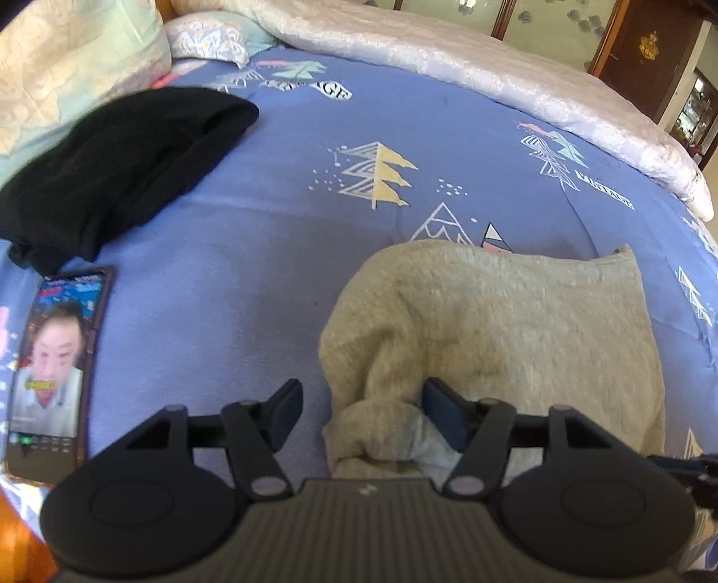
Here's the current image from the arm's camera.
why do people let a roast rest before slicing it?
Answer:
resting helps the meat hold onto its juices when it's cut.
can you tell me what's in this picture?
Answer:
a black gripper is over a bed with a blue tree-print sheet, where there's a greyish-beige cloth, a black cloth, a phone with its screen on, and some pillows and bedding around the edges.
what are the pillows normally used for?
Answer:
they're for resting your head on while you sleep or lie down.
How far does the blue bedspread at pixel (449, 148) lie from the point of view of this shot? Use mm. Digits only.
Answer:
431
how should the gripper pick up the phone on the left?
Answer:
hold it gently by its side edges, without pressing hard on the screen.
